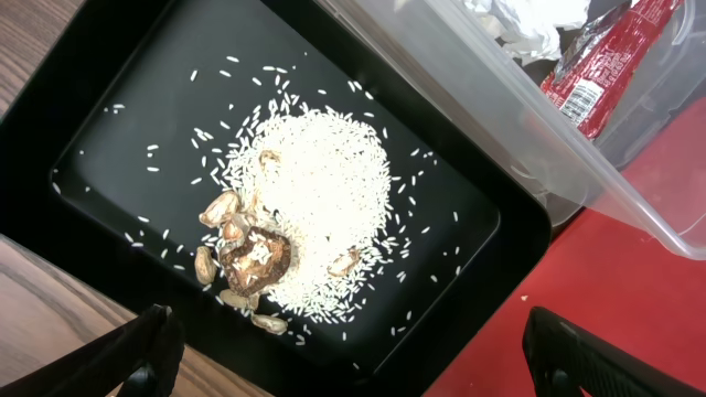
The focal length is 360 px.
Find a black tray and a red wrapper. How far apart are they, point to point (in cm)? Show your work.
Black tray: pixel (130, 49), depth: about 20.0 cm
Red wrapper: pixel (585, 86), depth: about 22.0 cm
Offset across the image: about 27.0 cm
Depth offset = 22.0 - 20.0 = 2.0 cm
Distance = sqrt(offset across the image^2 + depth offset^2) = sqrt(27.0^2 + 2.0^2) = 27.1 cm
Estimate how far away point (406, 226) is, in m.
0.240
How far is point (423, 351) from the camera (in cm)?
24.2
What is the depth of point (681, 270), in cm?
27.4
